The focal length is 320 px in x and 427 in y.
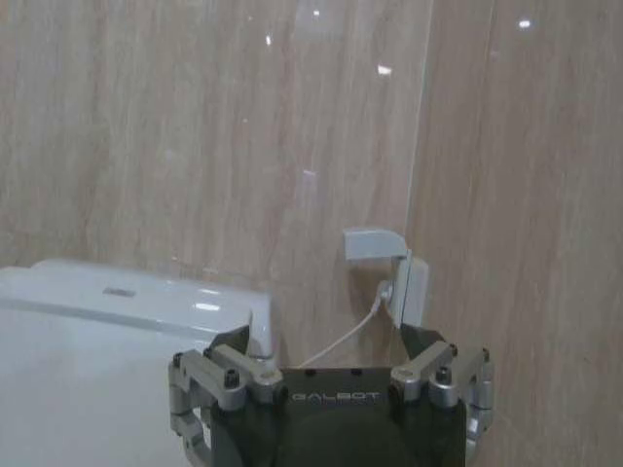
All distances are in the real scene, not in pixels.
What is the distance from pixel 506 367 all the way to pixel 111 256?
2.352 ft

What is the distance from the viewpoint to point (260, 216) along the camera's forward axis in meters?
0.666

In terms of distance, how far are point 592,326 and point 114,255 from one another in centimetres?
76.6

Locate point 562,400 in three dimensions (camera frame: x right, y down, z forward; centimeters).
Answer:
(24.2, 11.9, 30.1)

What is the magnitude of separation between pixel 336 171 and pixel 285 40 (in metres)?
0.231

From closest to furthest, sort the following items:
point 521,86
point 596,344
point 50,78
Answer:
1. point 596,344
2. point 521,86
3. point 50,78

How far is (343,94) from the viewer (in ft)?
2.199

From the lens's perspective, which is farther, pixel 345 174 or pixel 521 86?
pixel 345 174

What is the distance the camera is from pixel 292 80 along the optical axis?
66.2 cm

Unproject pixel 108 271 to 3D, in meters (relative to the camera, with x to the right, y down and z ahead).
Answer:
(-0.308, 0.039, 0.470)

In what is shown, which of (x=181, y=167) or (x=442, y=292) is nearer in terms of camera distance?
(x=442, y=292)

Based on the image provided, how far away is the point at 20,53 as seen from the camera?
2.046 feet

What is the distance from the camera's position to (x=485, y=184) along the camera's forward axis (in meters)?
0.455

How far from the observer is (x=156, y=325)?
1.251ft

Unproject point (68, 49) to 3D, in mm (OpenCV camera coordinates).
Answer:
(-486, -280, 622)

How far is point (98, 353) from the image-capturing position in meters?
0.339

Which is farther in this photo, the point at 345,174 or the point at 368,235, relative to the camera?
the point at 345,174

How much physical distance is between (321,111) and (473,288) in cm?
39.9

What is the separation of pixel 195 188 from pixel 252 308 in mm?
284

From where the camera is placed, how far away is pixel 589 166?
0.301m

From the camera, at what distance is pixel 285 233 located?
0.669 m

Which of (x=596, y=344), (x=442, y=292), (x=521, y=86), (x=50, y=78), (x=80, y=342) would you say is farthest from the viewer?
(x=50, y=78)

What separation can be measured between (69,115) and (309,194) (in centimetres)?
49.7
